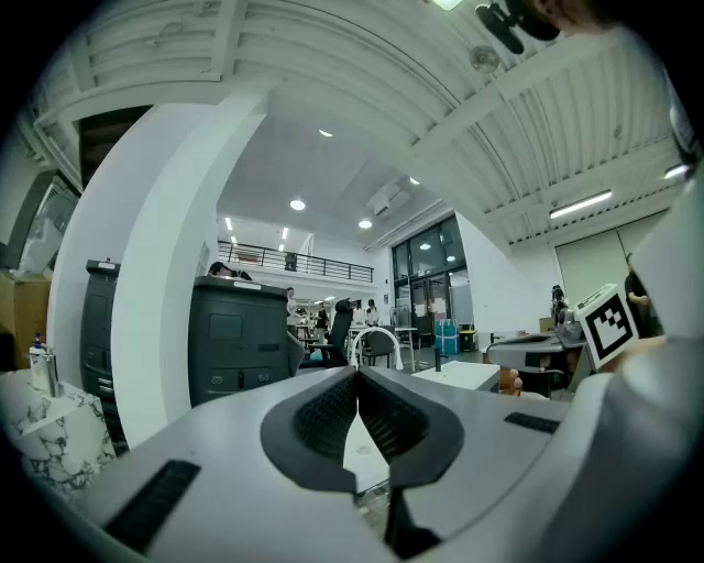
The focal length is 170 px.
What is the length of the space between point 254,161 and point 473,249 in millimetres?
6646

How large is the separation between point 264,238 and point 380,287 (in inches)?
198.65

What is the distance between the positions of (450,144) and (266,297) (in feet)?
7.13

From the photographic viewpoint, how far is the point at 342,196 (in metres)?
5.26

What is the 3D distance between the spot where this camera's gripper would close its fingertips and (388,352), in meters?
2.27

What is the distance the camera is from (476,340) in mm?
3578

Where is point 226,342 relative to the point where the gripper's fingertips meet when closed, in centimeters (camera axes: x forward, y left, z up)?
(53.3, 60.8, -22.4)

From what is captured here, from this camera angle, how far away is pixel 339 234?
698.4cm

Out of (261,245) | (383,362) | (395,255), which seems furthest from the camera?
(395,255)

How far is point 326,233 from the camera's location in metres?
6.79

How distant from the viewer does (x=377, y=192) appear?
4.98m

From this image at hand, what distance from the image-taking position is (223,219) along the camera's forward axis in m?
4.92

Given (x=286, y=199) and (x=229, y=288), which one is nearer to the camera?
(x=229, y=288)

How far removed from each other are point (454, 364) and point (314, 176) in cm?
550.7

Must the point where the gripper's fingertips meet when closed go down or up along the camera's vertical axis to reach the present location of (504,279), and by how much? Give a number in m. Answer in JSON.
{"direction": "up", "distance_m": 0.147}

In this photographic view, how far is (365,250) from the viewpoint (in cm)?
756.3

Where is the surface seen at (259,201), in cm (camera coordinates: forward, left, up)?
(499.6, 331.1, 286.3)

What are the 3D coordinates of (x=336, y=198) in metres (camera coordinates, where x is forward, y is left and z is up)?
(5.357, 0.621, 2.952)

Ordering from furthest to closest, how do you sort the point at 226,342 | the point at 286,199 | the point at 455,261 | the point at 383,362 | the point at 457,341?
the point at 286,199
the point at 455,261
the point at 457,341
the point at 383,362
the point at 226,342

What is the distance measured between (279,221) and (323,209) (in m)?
1.74

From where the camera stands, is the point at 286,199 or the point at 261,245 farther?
the point at 261,245

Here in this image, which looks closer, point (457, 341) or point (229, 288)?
point (229, 288)

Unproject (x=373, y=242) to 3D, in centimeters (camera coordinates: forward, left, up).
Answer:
(711.1, -85.0, 180.4)

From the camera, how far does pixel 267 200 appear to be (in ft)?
16.58

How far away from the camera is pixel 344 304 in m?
1.91

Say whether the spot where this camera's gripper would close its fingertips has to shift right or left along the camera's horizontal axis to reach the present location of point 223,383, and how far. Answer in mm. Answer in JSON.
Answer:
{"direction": "left", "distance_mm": 614}

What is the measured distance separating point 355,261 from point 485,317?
17.530 feet
